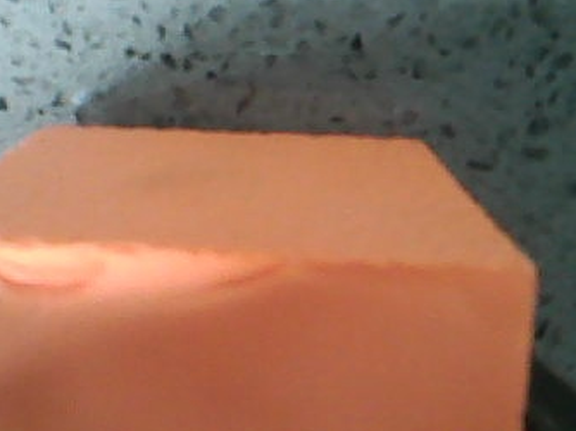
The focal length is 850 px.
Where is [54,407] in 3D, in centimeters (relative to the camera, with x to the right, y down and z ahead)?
(-2.2, 1.8, 8.0)

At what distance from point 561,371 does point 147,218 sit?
0.279 feet

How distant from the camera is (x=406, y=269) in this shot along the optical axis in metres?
0.078

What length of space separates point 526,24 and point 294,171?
0.048 m

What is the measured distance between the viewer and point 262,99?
0.445ft

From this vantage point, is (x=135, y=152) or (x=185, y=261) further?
(x=135, y=152)

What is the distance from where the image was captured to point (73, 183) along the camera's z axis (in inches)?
3.82

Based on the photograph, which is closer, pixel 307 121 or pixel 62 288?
pixel 62 288

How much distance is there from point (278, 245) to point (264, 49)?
0.061m

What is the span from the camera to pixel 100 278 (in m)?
0.079

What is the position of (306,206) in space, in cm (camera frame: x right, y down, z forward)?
(0.2, -0.1, 9.3)

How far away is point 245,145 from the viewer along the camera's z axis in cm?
12.4

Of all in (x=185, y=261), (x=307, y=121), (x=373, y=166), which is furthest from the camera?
(x=307, y=121)

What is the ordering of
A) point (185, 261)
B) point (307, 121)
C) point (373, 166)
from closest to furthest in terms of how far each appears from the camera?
point (185, 261)
point (373, 166)
point (307, 121)

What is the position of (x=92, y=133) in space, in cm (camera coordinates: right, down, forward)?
(-3.0, -1.2, 12.8)

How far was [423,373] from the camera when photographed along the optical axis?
0.080 m

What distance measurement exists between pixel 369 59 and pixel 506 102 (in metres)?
0.022

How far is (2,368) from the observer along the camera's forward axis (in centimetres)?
8.0

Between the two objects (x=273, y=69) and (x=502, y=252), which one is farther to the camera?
(x=273, y=69)

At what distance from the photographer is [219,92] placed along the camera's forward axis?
0.136 m

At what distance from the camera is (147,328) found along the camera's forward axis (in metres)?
0.079

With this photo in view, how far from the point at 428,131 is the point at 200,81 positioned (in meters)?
0.037
